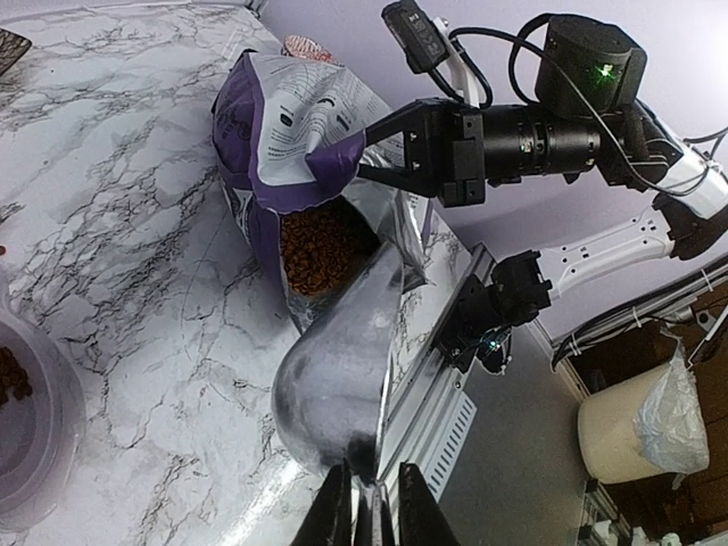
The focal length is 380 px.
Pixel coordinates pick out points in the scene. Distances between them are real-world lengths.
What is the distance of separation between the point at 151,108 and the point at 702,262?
0.915 meters

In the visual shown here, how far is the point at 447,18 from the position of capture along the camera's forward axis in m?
0.564

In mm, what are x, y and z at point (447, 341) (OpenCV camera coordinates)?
(106, 85, 520)

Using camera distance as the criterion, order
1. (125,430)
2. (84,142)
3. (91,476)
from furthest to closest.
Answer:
(84,142) → (125,430) → (91,476)

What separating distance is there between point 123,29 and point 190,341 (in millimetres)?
483

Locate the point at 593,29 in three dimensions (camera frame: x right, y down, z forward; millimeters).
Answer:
(145, -164, 185)

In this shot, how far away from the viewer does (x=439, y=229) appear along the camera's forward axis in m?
0.661

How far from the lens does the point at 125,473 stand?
0.221 meters

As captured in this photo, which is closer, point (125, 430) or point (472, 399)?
point (125, 430)

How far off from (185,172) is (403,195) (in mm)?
252

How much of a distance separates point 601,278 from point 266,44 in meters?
0.779

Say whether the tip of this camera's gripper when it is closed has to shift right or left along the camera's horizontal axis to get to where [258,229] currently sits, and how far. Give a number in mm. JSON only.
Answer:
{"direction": "left", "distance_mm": 84}

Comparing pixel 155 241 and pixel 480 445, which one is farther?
pixel 480 445

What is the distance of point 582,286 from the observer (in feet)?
2.246

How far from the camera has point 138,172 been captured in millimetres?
339

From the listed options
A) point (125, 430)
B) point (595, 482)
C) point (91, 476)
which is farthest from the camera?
point (595, 482)

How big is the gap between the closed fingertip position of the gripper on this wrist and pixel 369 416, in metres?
0.018

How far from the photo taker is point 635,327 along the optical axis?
0.635m

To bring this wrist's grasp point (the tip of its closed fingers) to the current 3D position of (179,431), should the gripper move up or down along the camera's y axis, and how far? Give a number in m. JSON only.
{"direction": "down", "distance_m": 0.067}

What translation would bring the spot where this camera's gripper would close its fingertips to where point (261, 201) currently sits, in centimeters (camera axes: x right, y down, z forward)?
(-7.6, -10.7, 15.9)

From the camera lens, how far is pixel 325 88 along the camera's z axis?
335 mm

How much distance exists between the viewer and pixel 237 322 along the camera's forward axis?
0.345 metres

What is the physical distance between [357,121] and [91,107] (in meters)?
0.309

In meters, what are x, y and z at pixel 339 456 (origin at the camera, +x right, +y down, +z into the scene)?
(-0.009, 0.048, 0.097)

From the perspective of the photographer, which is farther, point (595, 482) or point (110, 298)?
point (595, 482)

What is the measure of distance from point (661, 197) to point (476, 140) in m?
0.378

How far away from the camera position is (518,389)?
598 mm
